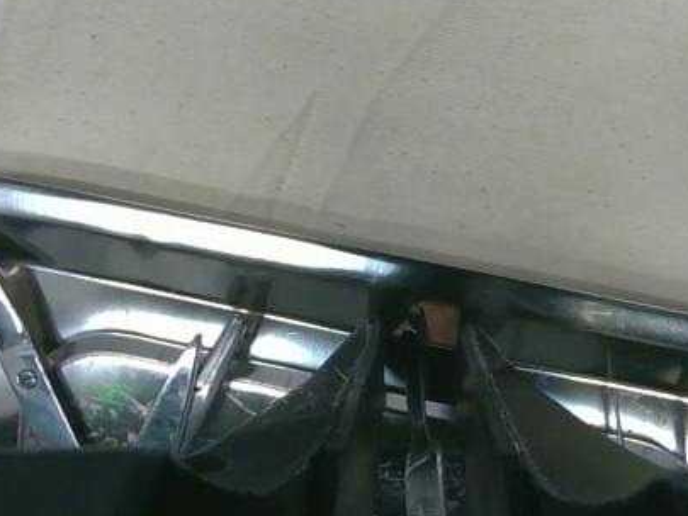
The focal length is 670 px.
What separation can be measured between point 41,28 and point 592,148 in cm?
12.2

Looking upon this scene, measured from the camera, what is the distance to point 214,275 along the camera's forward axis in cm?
15.1

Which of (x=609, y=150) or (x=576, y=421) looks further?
(x=609, y=150)

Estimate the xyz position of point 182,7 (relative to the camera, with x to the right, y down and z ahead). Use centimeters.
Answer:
(-3.4, -5.3, 14.7)

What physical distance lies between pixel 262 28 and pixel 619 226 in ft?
0.286

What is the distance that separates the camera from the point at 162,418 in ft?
0.498

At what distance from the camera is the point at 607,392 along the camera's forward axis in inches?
5.50

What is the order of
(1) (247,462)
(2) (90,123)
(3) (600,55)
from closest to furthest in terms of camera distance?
(1) (247,462)
(3) (600,55)
(2) (90,123)

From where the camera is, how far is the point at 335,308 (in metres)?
0.148

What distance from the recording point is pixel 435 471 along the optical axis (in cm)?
14.7

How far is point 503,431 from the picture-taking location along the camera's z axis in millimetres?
85

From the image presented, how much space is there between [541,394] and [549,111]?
2.56 inches

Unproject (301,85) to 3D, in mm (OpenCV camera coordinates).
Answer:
(-9, -37, 146)

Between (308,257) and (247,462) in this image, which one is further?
(308,257)

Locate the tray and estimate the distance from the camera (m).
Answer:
(123,207), 0.152 m

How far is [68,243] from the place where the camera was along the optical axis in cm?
15.6

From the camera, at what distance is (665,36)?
129 mm

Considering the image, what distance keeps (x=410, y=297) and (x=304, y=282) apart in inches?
0.91
